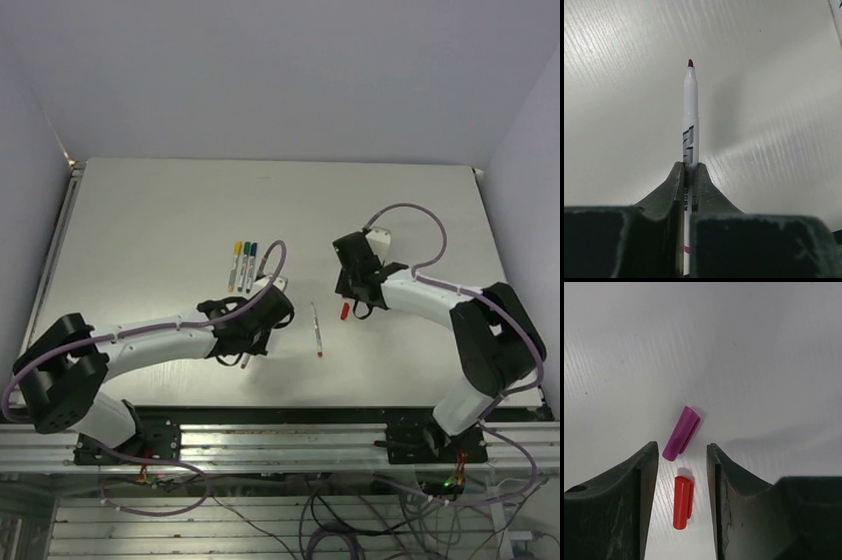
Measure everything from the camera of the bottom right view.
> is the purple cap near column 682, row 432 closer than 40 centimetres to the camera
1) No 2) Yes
2)
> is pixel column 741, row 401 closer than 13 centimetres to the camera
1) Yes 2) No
2)
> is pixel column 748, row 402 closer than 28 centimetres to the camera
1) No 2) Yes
2)
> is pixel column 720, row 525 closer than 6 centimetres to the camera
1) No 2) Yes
1)
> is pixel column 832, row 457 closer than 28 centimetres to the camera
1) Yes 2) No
1)
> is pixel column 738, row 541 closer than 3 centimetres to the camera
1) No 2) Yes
1)
